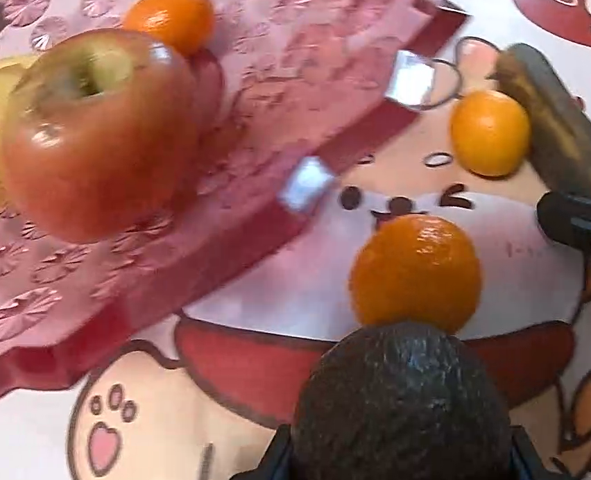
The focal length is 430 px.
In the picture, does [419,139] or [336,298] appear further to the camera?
[419,139]

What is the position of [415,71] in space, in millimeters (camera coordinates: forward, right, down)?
(97, 27, -42)

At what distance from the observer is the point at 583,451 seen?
11.4 cm

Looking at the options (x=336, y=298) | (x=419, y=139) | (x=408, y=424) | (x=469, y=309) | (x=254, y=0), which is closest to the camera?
(x=408, y=424)

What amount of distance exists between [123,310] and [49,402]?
0.10 m

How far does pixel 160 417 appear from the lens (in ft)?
0.44

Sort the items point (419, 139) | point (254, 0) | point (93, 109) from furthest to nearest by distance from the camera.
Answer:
point (254, 0) → point (419, 139) → point (93, 109)

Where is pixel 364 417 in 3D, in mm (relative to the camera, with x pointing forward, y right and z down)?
(80, 13, 36)

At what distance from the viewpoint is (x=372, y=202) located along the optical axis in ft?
0.53

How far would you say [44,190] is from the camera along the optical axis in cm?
10.3

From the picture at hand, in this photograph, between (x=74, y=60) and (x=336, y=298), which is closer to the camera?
(x=74, y=60)

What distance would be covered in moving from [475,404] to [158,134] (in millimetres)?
105

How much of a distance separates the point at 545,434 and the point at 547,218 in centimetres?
7.9

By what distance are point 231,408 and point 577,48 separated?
0.867 ft

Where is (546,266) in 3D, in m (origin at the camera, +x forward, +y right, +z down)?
(0.144, 0.096, 0.007)

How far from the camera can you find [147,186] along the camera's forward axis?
0.12 metres

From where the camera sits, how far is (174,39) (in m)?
0.17

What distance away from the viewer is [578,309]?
5.37 inches

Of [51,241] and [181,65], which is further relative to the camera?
[51,241]

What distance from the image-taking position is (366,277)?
12.7cm

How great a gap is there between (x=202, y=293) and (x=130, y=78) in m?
0.07

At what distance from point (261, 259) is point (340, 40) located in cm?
10.7

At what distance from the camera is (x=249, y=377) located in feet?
0.45
